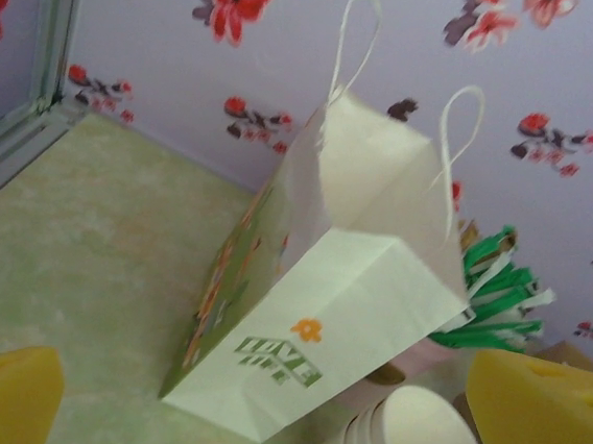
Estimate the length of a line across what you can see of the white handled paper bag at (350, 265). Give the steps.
Physical size ≈ 32.8 cm
Opposite edges: (238, 433), (432, 145)
Apparent size = √((432 − 238)² + (433 − 145)²) = 347 px
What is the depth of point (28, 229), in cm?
43.3
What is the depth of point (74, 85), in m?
0.63
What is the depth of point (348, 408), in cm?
46.5
